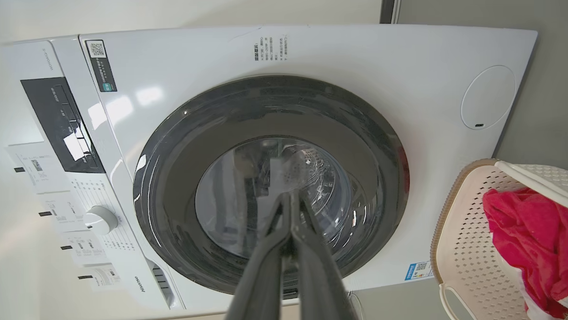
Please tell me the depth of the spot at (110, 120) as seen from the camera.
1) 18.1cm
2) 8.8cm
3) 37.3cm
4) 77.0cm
3
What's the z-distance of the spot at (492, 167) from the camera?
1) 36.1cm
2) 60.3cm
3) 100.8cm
1
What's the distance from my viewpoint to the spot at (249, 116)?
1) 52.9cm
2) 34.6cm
2
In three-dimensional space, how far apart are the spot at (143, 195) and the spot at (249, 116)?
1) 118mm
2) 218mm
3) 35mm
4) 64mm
2
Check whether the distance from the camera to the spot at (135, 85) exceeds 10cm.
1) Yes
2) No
1
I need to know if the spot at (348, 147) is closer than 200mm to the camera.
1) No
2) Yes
1
